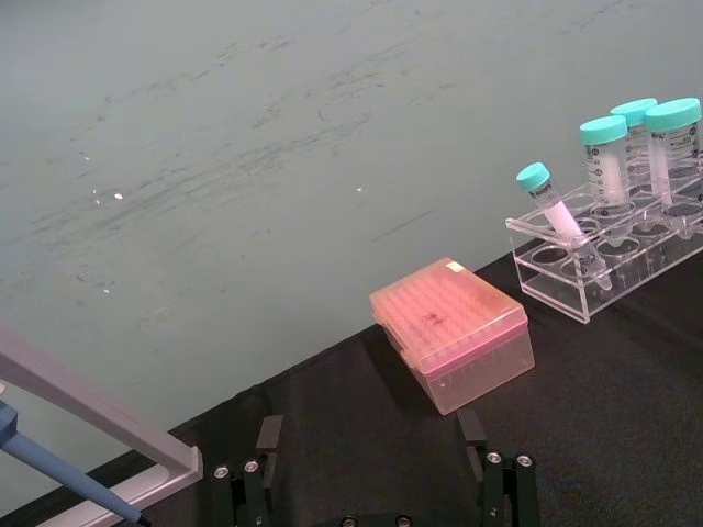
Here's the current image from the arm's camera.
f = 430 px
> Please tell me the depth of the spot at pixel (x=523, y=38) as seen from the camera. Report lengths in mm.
702 mm
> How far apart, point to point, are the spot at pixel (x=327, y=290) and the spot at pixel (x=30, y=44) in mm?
510 mm
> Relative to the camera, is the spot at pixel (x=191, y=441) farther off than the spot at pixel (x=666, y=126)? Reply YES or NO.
YES
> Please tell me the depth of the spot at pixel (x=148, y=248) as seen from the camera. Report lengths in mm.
622 mm
